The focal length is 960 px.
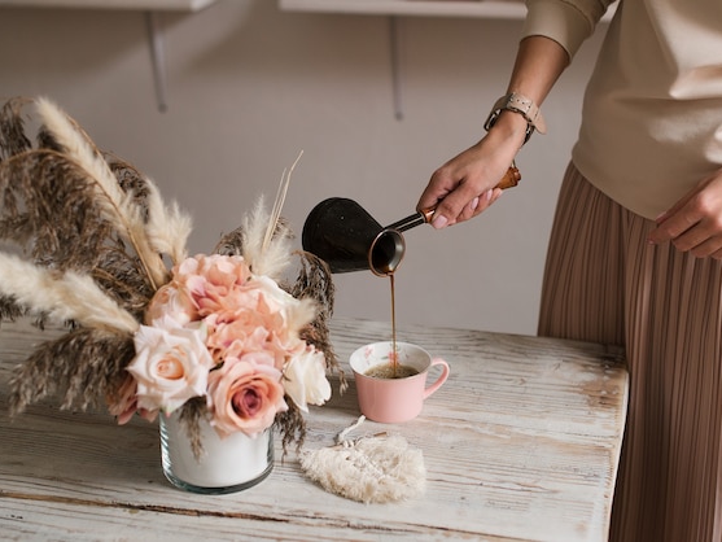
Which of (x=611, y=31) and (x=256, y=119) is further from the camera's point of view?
(x=256, y=119)

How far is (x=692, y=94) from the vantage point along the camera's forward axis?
1251 mm

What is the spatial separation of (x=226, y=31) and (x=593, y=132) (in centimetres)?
147

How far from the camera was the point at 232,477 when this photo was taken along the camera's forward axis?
42.0 inches

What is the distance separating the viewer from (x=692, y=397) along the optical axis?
134cm

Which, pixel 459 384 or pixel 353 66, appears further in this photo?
pixel 353 66

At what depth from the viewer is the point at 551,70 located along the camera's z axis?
4.74 feet

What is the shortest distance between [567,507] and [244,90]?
6.20 feet

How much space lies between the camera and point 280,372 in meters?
1.01

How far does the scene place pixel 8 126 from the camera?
0.98 metres

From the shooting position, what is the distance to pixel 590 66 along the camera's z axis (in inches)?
95.5

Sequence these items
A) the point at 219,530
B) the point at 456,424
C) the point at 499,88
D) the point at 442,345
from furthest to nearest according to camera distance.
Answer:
the point at 499,88
the point at 442,345
the point at 456,424
the point at 219,530

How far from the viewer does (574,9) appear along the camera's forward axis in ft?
4.77

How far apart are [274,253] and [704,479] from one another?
70 cm

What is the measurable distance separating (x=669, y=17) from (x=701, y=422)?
1.81 feet

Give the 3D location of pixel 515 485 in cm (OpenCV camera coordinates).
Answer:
(18, 24, 109)

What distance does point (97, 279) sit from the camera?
1063 mm

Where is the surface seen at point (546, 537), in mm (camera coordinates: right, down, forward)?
(194, 279, 1006)

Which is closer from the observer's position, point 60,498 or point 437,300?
point 60,498

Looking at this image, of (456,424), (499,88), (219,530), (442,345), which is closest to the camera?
(219,530)

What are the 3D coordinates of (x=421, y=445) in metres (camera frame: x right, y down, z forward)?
(0.07, 0.21, 1.18)

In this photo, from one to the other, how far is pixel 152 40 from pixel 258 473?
185 cm

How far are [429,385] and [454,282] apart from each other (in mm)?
1463
